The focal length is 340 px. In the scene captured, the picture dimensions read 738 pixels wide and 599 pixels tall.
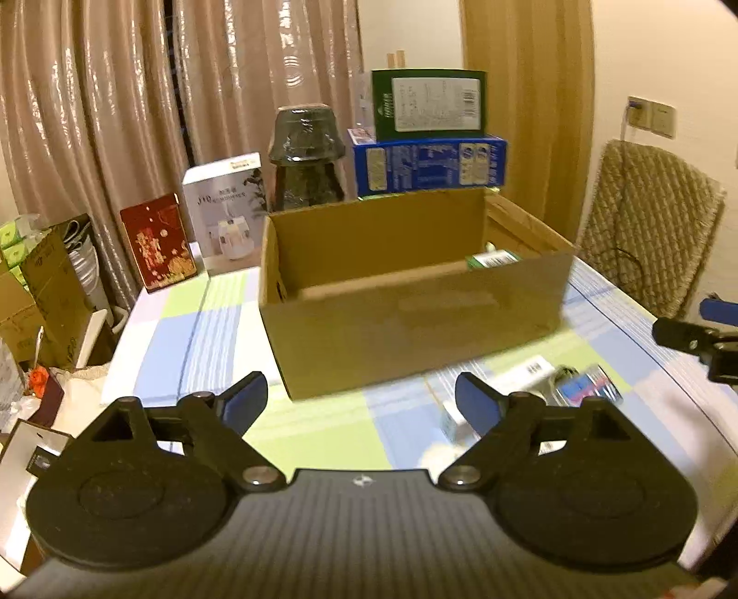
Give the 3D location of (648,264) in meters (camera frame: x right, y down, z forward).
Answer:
(0.784, -0.077, 0.696)

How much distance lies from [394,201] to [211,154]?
47.39 inches

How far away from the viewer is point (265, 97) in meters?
1.277

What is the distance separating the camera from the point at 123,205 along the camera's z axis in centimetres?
125.9

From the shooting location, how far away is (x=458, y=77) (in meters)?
0.480

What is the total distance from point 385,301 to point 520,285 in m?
0.147

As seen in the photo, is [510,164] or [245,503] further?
[510,164]

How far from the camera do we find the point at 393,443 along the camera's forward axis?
304mm

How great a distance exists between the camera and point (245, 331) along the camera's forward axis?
0.458 meters

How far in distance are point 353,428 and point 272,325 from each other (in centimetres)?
13.0

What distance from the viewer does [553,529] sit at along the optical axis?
4.0 cm

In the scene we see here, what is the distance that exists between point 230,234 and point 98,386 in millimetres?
621

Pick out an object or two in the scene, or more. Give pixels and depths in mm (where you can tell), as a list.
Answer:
- open cardboard box (415, 323): 324 mm
- small white box (455, 422)

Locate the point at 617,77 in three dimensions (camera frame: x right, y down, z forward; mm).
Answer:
(759, -641, 652)

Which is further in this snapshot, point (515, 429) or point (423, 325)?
point (423, 325)

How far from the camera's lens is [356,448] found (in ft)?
0.991

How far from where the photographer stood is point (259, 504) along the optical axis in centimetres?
5.1
